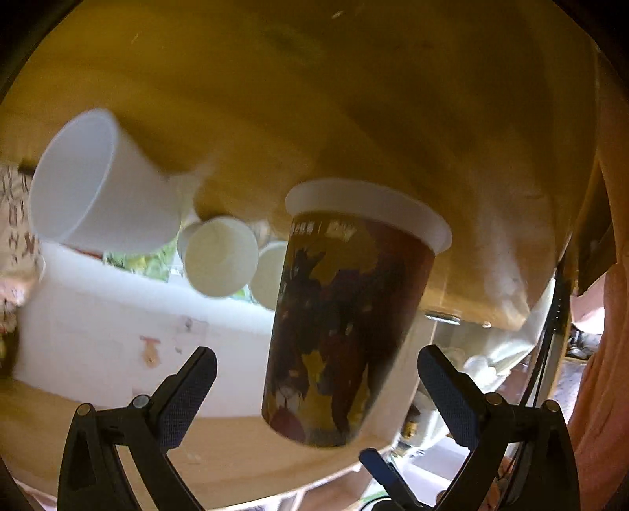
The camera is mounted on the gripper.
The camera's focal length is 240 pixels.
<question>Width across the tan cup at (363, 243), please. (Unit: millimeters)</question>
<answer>54mm.</answer>
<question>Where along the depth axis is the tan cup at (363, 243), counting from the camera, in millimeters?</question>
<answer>80mm.</answer>
